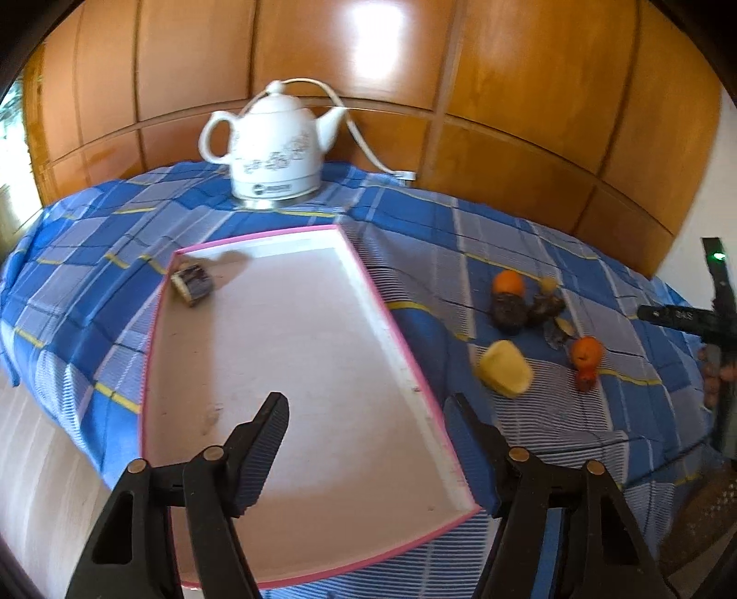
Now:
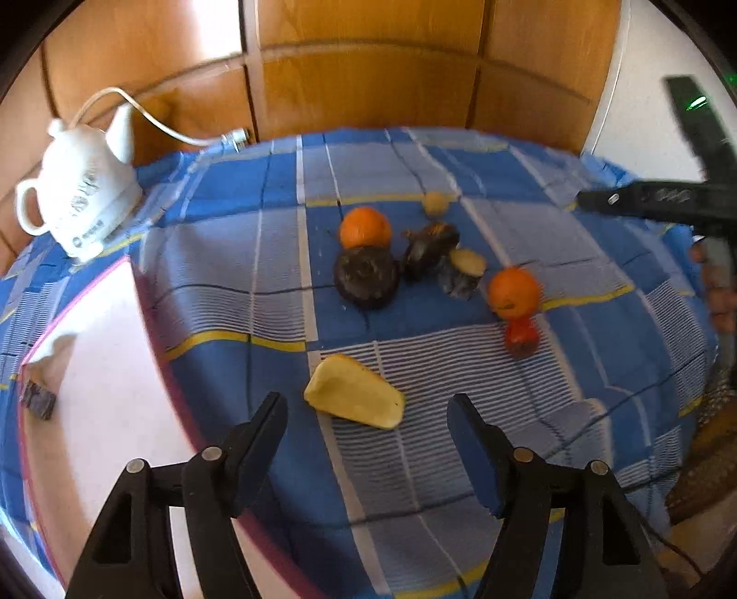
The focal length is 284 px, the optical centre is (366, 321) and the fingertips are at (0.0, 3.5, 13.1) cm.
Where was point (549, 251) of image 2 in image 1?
[610, 341]
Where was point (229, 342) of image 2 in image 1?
[429, 315]
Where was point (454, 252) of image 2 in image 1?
[558, 318]
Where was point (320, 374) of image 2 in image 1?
[493, 349]
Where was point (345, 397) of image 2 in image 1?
[503, 367]
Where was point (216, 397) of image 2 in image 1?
[421, 344]
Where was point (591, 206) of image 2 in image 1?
[643, 316]
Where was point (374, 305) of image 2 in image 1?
[509, 332]
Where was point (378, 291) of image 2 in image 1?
[517, 323]
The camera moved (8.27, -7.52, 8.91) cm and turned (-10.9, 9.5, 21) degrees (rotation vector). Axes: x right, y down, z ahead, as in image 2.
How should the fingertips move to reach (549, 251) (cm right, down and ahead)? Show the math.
Match in image 1: (610, 341)
Lens distortion: too large to triangulate
Estimated depth: about 24.4 cm
Right of the camera: about 19.1 cm
Down from the camera: about -7.2 cm
From the fingertips = (right, down, depth) - fingertips = (19.1, -7.2, 24.4) - (0.0, 3.5, 13.1) = (19.1, -10.7, 11.3) cm
Is that point where the fingertips would close? no
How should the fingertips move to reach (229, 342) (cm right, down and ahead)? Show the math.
Match in image 1: (429, 315)
Lens distortion: too large to triangulate
Estimated depth: about 15.2 cm
Right of the camera: about -8.0 cm
Down from the camera: about 1.2 cm
From the fingertips = (right, down, depth) - fingertips = (-8.0, 1.2, 15.2) - (0.0, 3.5, 13.1) = (-8.0, -2.3, 2.1) cm
Is that point where the fingertips would close? no
